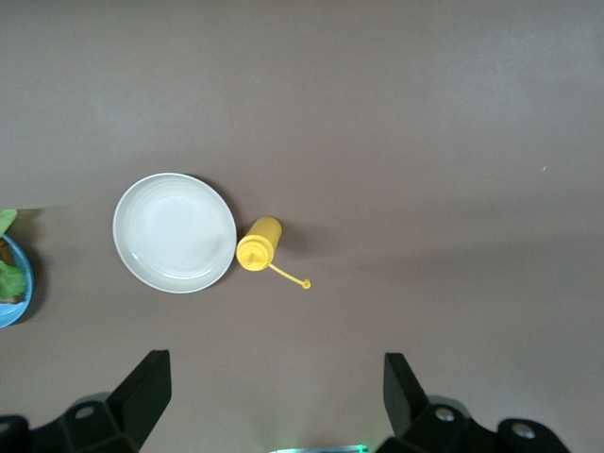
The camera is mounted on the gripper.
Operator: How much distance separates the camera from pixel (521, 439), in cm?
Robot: 9.2 centimeters
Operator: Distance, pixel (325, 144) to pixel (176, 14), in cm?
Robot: 28.6 centimeters
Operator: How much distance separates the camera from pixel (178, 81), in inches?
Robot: 21.6 inches
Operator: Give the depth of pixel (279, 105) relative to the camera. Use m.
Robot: 0.552 meters
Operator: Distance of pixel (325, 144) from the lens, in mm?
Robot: 565 millimeters
